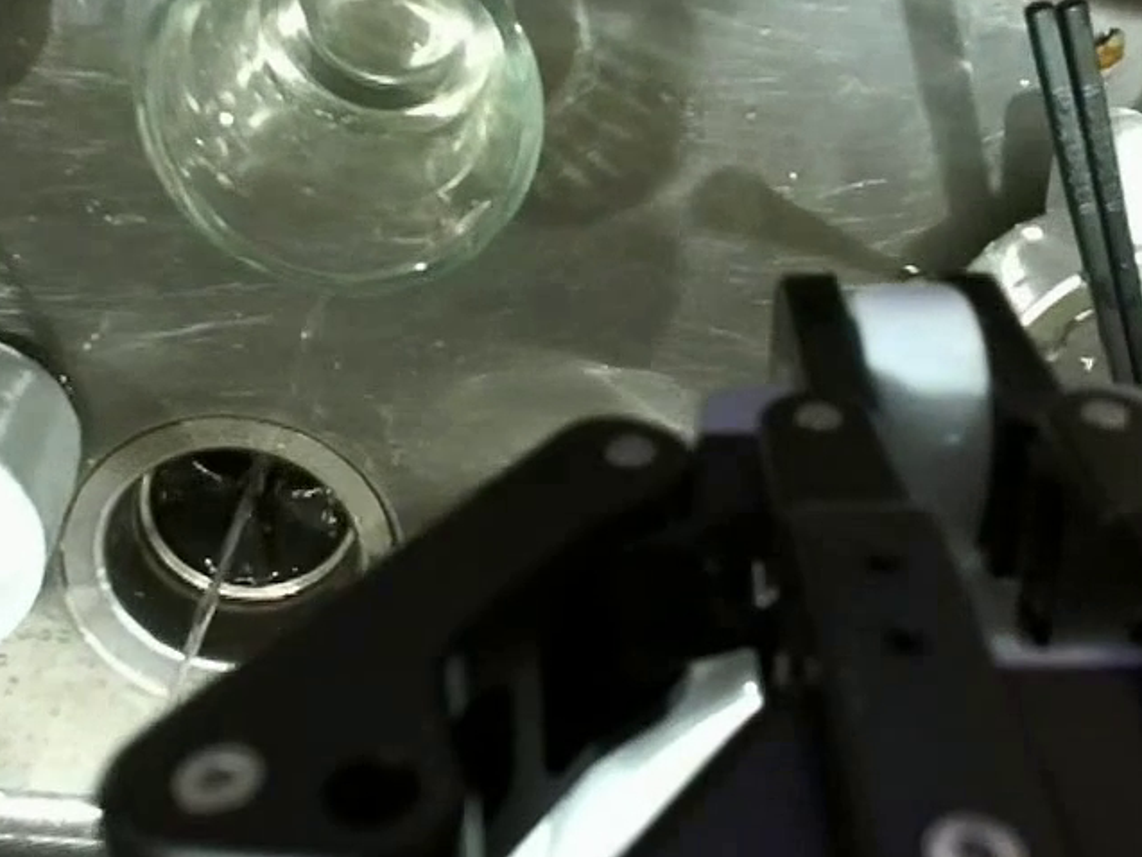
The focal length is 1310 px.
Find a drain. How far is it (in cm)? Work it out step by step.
Pixel: (144, 533)
Endpoints: (79, 630), (324, 446)
Size in pixels = sqrt((324 - 79)^2 + (630 - 446)^2) = 306 px
Actual size: about 11.3 cm
Distance = focal length * actual size / size in pixels = 1310 * 11.3 / 306 = 48.4 cm
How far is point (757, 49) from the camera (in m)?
0.415
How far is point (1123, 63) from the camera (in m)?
0.420
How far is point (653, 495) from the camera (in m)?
0.114
